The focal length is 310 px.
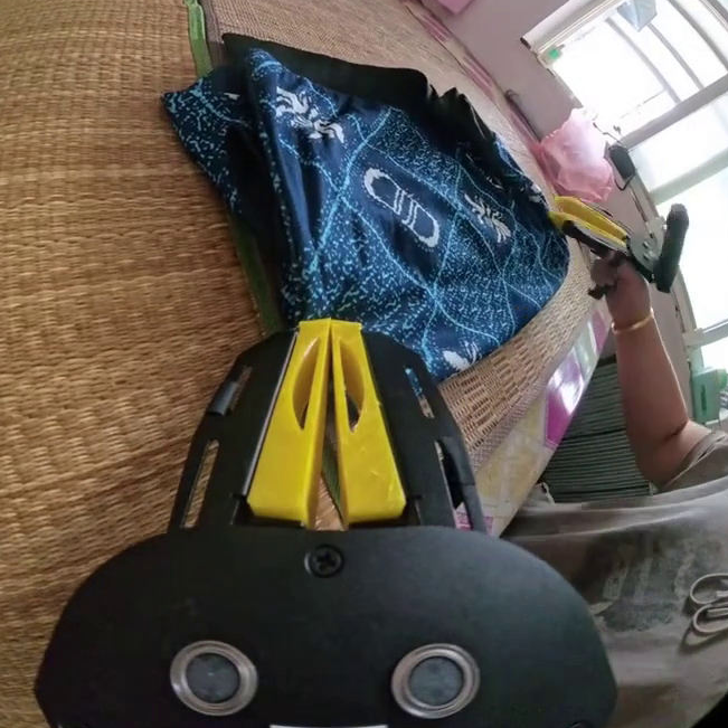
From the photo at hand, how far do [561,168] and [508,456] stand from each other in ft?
4.38

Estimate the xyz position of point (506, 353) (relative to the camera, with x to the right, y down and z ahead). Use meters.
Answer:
(0.192, -0.010, 0.406)

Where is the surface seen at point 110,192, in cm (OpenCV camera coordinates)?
(-17.3, -11.2, 14.9)

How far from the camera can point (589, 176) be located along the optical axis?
103.8 cm

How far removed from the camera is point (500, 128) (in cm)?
79.7

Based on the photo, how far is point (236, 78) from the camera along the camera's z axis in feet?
0.69

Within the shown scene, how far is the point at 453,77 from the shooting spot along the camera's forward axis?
727 millimetres

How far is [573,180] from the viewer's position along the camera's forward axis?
3.495 feet

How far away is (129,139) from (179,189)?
0.07 meters

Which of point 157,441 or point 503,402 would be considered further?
point 503,402

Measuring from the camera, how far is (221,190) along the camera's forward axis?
0.662 ft

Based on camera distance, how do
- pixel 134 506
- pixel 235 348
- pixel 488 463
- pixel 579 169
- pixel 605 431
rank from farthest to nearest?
1. pixel 605 431
2. pixel 579 169
3. pixel 488 463
4. pixel 235 348
5. pixel 134 506

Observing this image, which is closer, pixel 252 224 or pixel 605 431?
pixel 252 224

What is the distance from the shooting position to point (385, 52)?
0.48 meters

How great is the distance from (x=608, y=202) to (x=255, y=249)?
1.89 m

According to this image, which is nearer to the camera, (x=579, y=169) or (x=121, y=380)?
(x=121, y=380)

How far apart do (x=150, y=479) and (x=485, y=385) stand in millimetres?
340

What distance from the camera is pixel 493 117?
0.80m

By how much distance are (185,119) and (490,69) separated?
2203 millimetres

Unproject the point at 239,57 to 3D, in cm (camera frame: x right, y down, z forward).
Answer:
(-13.1, -33.1, 21.9)

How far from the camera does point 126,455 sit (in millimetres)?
144

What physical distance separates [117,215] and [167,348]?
10.0 centimetres

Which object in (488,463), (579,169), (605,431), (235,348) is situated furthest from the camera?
(605,431)
